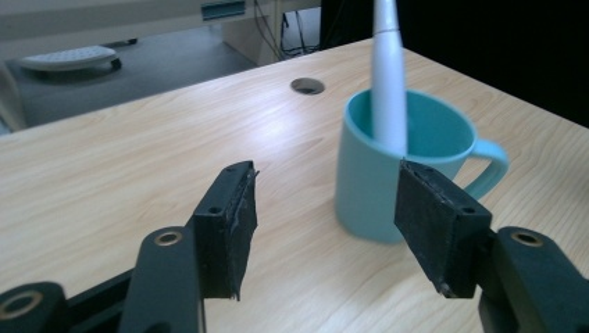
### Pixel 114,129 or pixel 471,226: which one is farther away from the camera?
I'd go with pixel 114,129.

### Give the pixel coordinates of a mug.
389,178

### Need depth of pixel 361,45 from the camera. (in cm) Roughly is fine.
Roughly 55 centimetres.

